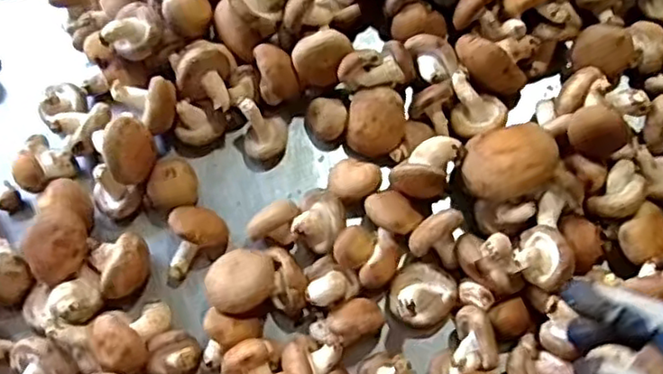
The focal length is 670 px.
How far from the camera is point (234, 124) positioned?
515 mm

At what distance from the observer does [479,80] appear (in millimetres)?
494

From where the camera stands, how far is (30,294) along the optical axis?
0.46m

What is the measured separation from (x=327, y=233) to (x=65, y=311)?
0.18 m

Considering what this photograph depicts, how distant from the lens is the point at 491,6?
515 mm

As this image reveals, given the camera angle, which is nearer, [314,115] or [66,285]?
[66,285]

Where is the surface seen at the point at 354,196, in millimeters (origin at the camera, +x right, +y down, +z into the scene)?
(17, 7, 474)

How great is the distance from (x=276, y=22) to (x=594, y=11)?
0.25 meters

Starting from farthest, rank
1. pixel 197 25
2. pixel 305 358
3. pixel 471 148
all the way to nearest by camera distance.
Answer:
pixel 197 25 → pixel 471 148 → pixel 305 358

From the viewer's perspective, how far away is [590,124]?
1.472 feet

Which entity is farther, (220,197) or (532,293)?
(220,197)

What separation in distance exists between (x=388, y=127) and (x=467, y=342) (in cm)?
16.0

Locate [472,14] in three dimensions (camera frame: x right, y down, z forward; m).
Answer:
(0.106, -0.129, 0.498)

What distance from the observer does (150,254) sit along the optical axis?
19.08 inches

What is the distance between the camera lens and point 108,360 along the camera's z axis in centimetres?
42.1

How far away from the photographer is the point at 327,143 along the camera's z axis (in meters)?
0.51

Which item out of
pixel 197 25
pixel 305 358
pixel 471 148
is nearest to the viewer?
pixel 305 358

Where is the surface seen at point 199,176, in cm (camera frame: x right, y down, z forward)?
(-10.0, -0.8, 51.1)

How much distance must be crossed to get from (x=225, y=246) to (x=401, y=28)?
0.708ft

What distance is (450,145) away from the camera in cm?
46.0

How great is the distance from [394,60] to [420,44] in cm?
3.0

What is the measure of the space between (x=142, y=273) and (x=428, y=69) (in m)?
0.25

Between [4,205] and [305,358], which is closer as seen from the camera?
[305,358]
